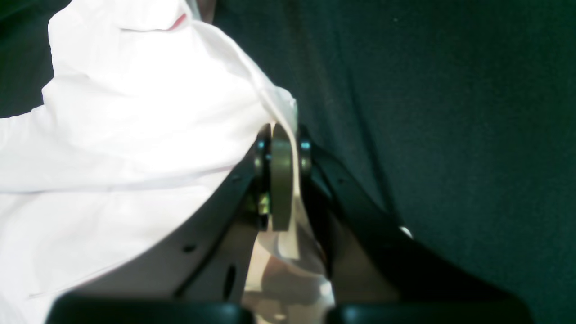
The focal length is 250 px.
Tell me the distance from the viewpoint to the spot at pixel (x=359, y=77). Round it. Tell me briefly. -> Estimated at 6 in.
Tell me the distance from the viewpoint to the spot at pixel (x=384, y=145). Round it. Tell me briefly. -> Estimated at 6 in.
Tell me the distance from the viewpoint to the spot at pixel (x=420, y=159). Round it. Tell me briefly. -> Estimated at 6 in.
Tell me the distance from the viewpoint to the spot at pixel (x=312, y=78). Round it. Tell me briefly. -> Estimated at 7 in.
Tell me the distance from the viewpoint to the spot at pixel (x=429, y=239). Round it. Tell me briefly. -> Estimated at 6 in.
